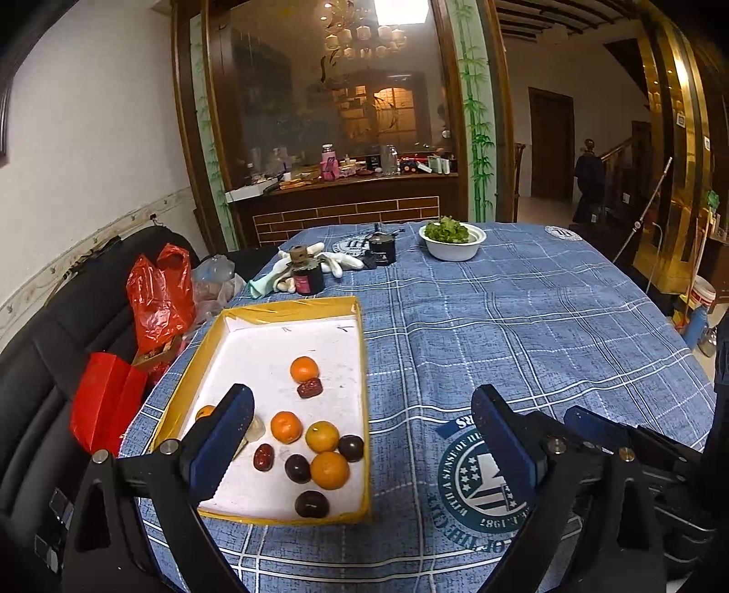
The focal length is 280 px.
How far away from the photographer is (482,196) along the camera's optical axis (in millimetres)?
1341

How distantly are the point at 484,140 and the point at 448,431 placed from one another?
144.9cm

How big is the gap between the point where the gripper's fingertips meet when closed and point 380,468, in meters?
0.158

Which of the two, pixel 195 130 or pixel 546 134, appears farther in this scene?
pixel 546 134

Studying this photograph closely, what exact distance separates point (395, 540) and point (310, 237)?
29.74 inches

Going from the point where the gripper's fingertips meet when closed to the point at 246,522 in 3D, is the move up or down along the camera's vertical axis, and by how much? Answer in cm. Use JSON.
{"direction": "down", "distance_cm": 13.5}

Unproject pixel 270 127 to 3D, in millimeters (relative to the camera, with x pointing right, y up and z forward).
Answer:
(-521, 1010, 1277)

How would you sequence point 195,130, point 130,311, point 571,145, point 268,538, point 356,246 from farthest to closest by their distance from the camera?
point 571,145 > point 195,130 > point 130,311 > point 356,246 > point 268,538

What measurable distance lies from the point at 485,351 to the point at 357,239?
0.480 m

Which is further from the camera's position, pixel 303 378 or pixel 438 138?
pixel 438 138

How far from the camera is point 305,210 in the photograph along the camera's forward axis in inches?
51.85

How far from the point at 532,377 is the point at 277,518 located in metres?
0.324

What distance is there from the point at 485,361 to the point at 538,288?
231mm

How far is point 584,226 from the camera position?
2334mm

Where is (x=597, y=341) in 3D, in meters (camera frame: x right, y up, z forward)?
(0.358, -0.052, 0.317)

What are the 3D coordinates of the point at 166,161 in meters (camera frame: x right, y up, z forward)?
(-1.256, 0.932, 1.282)

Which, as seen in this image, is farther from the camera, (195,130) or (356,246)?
(195,130)

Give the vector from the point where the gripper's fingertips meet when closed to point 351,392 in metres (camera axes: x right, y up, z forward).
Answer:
(-0.014, -0.065, 0.190)

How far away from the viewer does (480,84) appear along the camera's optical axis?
0.994 m

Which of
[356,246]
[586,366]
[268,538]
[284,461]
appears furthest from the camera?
[356,246]

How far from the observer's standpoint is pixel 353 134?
1.262 metres

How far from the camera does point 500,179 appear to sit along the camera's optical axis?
1.231m

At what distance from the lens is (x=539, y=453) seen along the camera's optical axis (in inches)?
2.38

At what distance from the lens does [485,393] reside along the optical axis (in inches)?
3.88

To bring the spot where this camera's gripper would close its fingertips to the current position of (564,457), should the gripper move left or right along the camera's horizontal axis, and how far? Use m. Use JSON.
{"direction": "right", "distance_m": 0.057}

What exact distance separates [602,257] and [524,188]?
171.85 inches

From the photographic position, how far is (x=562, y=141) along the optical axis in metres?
3.266
